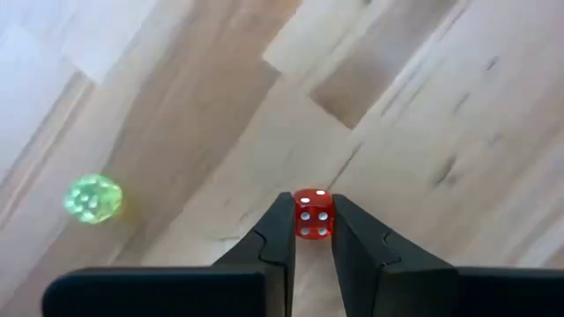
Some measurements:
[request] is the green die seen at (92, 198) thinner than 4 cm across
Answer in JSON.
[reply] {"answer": true}
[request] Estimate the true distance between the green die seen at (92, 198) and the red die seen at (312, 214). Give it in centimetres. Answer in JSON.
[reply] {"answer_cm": 8.9}
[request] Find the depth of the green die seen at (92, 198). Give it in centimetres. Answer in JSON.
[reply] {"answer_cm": 11.5}
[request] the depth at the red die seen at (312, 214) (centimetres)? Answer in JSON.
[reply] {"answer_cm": 9.5}
